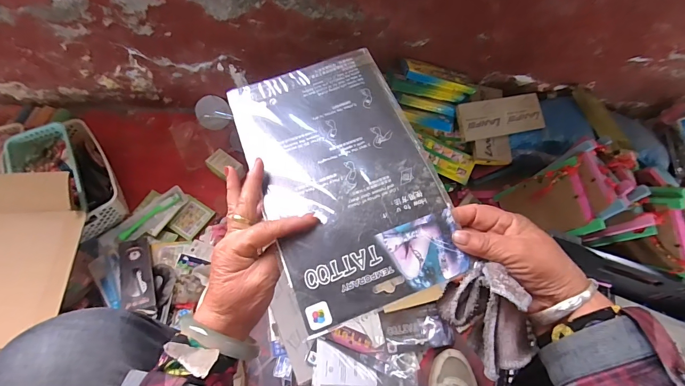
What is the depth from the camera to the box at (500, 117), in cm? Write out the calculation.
Edges: (457, 124), (541, 110)
Physical span parallel to the image plane ≈ 20.4 cm
Apparent span = √((541 - 457)² + (124 - 110)²) = 85 px
Focal length ≈ 350 px
Distance = focal length × physical span / apparent span = 350 × 20.4 / 85 = 84.0 cm
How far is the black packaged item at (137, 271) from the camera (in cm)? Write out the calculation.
Edges: (141, 237), (147, 314)
Physical span parallel to the image plane ≈ 16.0 cm
Apparent span = √((147 - 141)² + (314 - 237)²) = 77 px
Distance = focal length × physical span / apparent span = 350 × 16.0 / 77 = 72.7 cm
